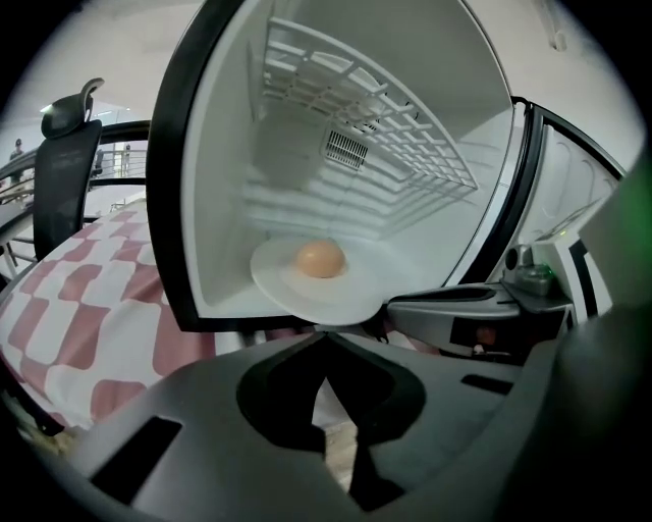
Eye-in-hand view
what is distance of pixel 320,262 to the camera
14.8cm.
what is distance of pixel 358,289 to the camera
16.0cm.
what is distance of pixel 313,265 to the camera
14.8cm.
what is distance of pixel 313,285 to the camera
14.6cm.
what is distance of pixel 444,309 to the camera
8.5cm.
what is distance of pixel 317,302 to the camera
13.4cm.
